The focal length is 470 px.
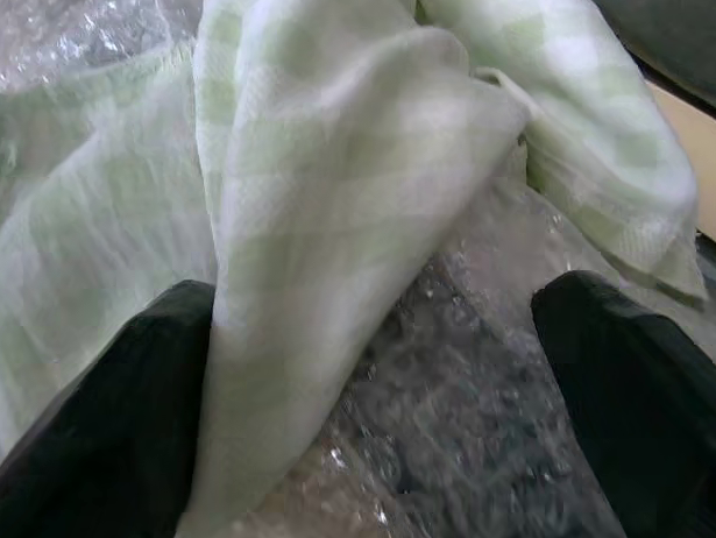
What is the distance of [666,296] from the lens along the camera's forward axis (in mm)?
132

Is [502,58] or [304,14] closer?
[304,14]

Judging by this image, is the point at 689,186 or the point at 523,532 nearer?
the point at 523,532

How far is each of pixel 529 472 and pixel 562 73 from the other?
91 millimetres

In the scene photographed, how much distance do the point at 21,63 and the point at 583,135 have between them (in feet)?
0.46

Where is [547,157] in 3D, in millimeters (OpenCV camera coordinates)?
(48, -28, 119)

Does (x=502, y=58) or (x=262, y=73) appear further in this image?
(x=502, y=58)

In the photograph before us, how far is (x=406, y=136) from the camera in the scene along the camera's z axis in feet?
0.28

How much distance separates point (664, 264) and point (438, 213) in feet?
0.23

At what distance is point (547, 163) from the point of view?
12.0cm

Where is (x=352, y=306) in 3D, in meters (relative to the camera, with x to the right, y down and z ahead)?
(-0.001, 0.006, 0.078)

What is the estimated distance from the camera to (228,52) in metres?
0.09

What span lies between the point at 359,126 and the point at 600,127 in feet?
0.22

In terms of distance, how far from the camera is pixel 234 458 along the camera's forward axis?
0.248 ft

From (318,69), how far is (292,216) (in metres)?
0.03

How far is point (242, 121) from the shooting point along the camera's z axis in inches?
2.92

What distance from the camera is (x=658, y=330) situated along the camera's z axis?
7.0 centimetres

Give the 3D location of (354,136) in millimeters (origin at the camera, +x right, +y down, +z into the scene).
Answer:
(-1, -22, 78)

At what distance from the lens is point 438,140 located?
0.09 meters

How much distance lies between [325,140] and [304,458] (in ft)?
0.18

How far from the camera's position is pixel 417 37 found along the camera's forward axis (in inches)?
3.60
